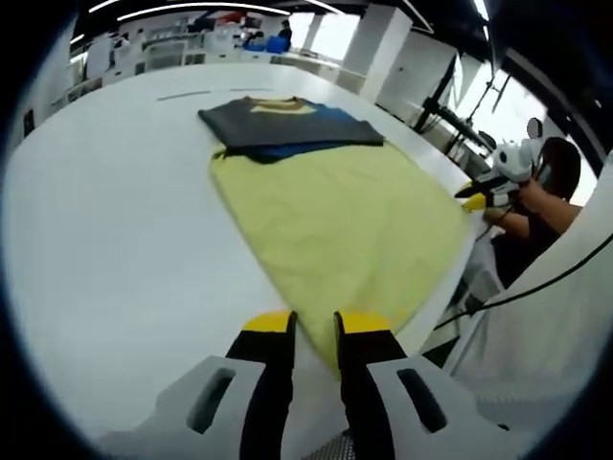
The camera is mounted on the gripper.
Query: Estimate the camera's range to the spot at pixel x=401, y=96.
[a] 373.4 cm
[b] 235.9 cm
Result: [a]
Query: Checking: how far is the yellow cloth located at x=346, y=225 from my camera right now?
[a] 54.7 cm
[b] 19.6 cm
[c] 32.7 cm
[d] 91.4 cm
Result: [b]
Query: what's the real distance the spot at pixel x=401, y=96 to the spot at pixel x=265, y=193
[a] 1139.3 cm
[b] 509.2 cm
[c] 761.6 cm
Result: [b]
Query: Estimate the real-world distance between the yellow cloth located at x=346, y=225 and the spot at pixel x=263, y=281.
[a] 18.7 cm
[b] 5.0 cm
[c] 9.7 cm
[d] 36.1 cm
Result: [c]
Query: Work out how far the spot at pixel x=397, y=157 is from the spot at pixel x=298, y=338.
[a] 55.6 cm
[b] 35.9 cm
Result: [b]
